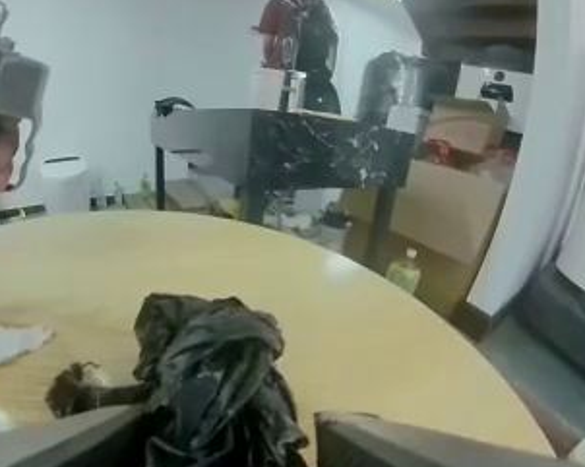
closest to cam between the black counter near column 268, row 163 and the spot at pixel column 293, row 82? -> the black counter near column 268, row 163
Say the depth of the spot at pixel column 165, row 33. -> about 2.33 m
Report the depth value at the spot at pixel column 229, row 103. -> about 2.94 m
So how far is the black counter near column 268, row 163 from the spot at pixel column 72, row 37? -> about 2.71 m
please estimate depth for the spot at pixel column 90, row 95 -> about 2.11 m
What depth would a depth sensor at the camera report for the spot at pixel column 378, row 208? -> about 0.85 m
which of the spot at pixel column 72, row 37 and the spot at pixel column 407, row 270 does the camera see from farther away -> the spot at pixel column 72, row 37
